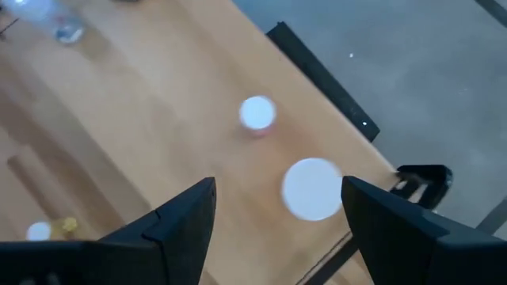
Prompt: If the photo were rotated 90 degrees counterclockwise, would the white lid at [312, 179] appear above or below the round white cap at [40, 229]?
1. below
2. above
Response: 2

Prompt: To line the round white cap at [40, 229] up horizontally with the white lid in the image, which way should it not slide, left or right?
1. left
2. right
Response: 1

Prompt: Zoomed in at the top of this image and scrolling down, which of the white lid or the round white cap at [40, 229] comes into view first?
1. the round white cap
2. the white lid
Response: 2

